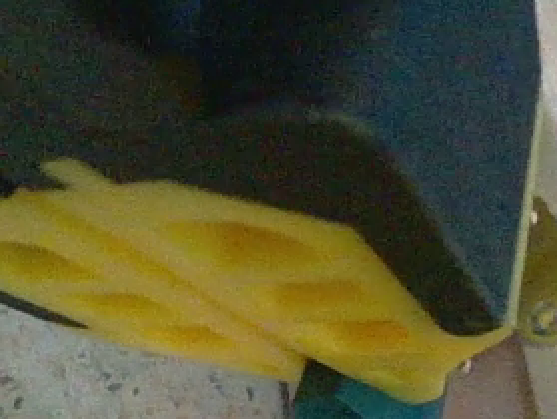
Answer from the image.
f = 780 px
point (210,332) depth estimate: 0.083 metres
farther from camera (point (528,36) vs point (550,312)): point (550,312)
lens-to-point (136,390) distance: 0.160 metres
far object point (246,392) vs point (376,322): point (246,392)
